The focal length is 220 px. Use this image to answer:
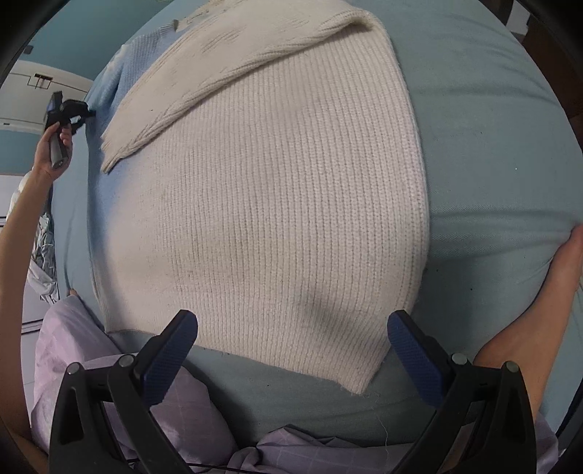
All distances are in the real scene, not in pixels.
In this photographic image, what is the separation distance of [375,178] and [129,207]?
1.096 feet

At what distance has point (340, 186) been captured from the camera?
180 millimetres

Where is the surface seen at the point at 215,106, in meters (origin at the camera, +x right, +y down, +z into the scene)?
(-0.090, -0.166, 0.217)

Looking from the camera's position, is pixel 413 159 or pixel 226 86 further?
pixel 226 86

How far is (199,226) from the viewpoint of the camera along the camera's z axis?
228mm

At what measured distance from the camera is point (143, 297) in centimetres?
26.8

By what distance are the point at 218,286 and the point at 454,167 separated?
0.26 meters

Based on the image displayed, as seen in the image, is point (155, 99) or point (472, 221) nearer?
point (472, 221)

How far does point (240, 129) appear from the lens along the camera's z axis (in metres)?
0.21

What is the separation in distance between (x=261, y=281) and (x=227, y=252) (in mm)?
45

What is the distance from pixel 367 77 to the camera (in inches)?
6.29

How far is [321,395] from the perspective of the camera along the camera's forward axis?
0.20 meters

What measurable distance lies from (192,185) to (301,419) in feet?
1.00

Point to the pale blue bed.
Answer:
[492,146]

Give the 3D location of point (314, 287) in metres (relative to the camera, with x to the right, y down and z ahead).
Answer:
(0.020, 0.035, 0.190)

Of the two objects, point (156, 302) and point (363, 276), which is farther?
point (156, 302)

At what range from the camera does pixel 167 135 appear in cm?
24.2

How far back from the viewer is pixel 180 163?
234 mm
